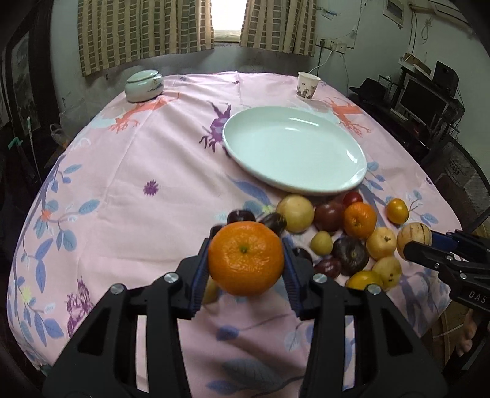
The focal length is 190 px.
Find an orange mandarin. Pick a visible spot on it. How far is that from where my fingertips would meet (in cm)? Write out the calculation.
Where the fingertips would meet: pixel (244, 243), depth ≈ 13.1 cm
Orange mandarin: pixel (245, 258), depth ≈ 8.8 cm
Forward = object depth - fingertip depth = 8.8 - 13.1 = -4.3 cm
Right of the fingertips ≈ 0.1 cm
Down from the fingertips ≈ -0.4 cm
Straight-line distance = sqrt(forward^2 + right^2 + down^2) = sqrt((-4.3)^2 + 0.1^2 + (-0.4)^2) = 4.3 cm
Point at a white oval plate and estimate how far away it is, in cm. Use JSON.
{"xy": [355, 181], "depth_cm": 23.8}
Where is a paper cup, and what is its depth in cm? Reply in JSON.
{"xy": [308, 86], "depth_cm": 47.7}
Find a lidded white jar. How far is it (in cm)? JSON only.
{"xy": [143, 86], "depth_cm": 44.3}
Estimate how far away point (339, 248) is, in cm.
18.1
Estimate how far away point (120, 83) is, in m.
0.902
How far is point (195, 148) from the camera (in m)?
0.310
